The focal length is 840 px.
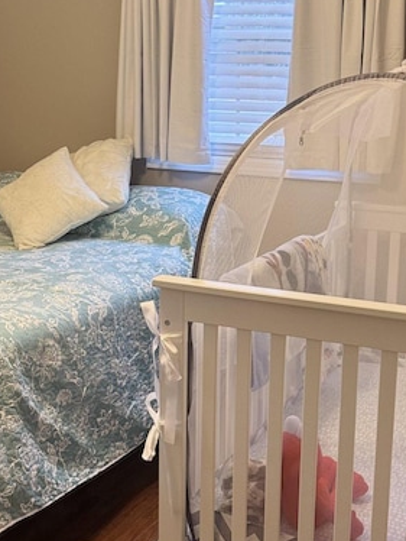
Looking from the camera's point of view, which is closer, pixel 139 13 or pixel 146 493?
pixel 146 493

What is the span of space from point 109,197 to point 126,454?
44.3 inches

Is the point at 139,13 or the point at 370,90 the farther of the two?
the point at 139,13

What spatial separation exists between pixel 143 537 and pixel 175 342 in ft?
3.01

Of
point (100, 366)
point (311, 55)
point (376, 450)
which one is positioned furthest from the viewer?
point (311, 55)

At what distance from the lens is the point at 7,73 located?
407cm

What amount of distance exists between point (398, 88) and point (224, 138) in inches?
56.7

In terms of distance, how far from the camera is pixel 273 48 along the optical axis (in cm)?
342

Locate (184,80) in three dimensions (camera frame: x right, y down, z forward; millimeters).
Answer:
(-77, -796, 3519)

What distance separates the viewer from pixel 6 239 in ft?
11.3

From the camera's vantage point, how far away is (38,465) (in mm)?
2361

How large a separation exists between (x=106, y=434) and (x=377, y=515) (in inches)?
43.3

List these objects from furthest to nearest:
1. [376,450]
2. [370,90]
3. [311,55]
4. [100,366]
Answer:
1. [311,55]
2. [100,366]
3. [370,90]
4. [376,450]

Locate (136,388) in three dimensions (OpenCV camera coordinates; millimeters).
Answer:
(-222, 397, 2832)

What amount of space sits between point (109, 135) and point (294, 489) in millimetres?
2268

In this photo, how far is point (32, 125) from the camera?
4.07m

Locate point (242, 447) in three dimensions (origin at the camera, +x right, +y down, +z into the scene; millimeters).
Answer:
(93, 417, 1971)

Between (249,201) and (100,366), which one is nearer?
(249,201)

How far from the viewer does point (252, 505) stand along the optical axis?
208 cm

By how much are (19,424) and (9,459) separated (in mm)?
97

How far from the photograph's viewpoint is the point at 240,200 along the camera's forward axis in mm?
2190

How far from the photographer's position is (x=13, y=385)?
2.29 meters

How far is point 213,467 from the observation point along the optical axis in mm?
2033
